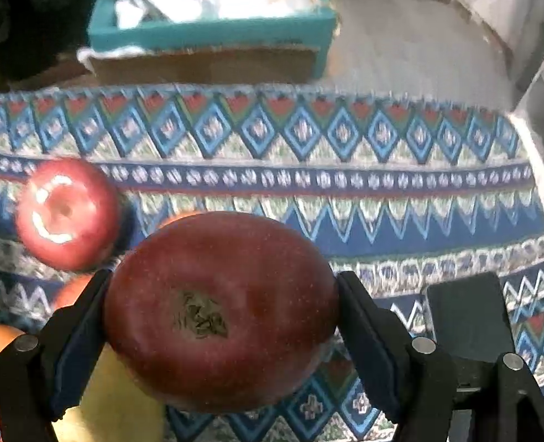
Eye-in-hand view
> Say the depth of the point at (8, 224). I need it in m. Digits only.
0.21
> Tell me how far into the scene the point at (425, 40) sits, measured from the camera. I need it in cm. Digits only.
108
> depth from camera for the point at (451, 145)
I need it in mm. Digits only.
282
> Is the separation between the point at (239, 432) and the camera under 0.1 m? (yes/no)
no
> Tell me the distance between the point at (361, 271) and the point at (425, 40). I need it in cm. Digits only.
122
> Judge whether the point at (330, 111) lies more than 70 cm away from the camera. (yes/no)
no
